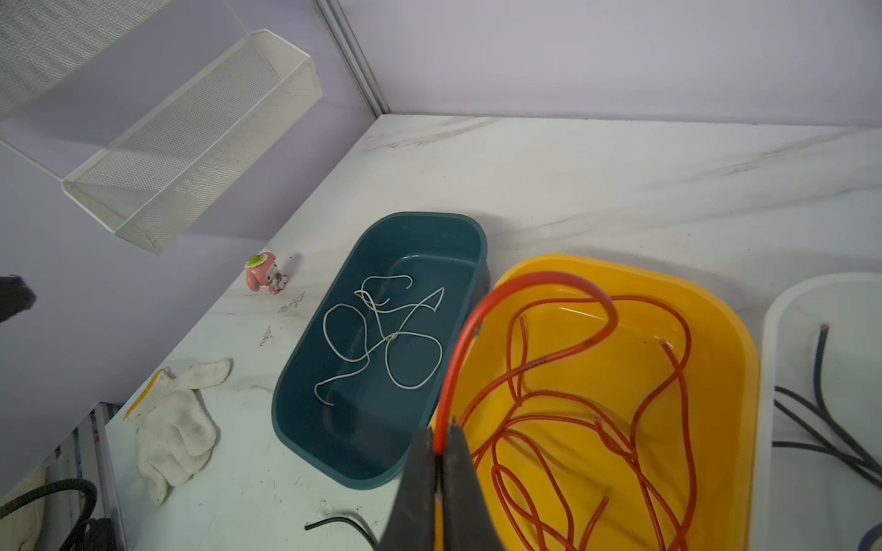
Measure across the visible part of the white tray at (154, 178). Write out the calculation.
True span: about 15.6 cm
Edges: (167, 98), (233, 181)
Span in pixels = sqrt((233 - 167)^2 + (181 - 98)^2) = 106 px
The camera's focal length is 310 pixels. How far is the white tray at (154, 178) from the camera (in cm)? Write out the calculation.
Depth = focal length * true span / span in pixels = 310 * 15.6 / 106 = 45.6 cm
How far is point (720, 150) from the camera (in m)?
0.325
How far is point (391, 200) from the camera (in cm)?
50.0
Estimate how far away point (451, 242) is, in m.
0.359
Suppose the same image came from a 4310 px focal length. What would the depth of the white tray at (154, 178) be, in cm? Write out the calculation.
Depth = focal length * true span / span in pixels = 4310 * 15.6 / 106 = 634.3 cm
